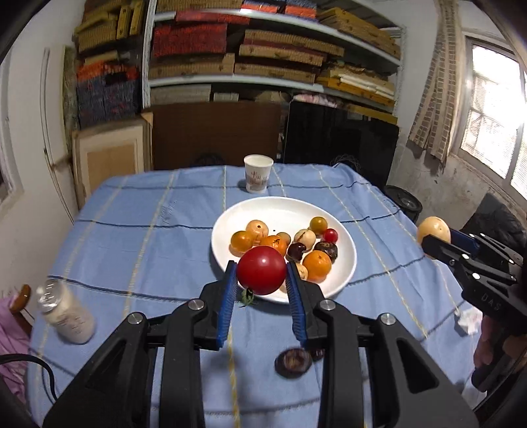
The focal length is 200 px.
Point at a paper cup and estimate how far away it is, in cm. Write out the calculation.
Location: (258, 178)
Edge pixels: (245, 174), (269, 172)
Apparent span = sqrt((269 - 245)^2 + (174 - 172)^2) = 24 px
Physical span: about 6.1 cm
Distance = focal length * physical span / apparent span = 200 * 6.1 / 24 = 50.8 cm
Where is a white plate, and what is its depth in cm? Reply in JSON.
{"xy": [346, 263], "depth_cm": 32.2}
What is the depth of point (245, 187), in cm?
53.9
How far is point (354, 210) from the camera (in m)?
0.502
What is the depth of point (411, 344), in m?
0.046
